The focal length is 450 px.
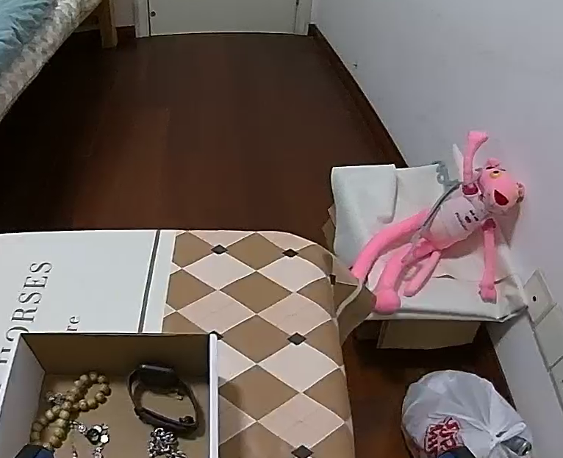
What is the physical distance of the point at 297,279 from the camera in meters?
0.50

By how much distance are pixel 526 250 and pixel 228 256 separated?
612 millimetres

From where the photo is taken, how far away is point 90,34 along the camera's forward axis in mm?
2141

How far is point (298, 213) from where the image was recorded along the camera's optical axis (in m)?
1.28

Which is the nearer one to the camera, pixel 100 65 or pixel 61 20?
pixel 61 20

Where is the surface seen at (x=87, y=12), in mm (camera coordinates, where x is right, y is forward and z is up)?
(-709, 1506, 878)

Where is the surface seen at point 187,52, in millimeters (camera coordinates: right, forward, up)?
(-443, 2110, 894)

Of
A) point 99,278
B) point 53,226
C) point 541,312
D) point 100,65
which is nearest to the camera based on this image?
point 99,278

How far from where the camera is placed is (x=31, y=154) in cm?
139.7

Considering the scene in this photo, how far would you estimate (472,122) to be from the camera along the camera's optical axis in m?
0.98

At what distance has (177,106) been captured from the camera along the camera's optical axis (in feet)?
5.49

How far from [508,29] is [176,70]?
1.50 m

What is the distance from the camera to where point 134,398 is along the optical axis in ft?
1.17

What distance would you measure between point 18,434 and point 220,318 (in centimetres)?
23.0

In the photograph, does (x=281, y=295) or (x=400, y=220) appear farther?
(x=400, y=220)

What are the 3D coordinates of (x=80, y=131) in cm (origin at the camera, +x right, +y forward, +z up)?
(-71.4, 151.7, 38.2)

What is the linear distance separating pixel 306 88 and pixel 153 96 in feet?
2.07

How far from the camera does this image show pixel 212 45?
2.20 metres

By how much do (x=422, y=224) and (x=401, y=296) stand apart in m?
0.17

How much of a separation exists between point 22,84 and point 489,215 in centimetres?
110.9

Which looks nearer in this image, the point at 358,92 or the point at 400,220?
the point at 400,220

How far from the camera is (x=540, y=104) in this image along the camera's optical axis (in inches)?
28.91

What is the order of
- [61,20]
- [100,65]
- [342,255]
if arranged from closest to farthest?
[342,255]
[61,20]
[100,65]
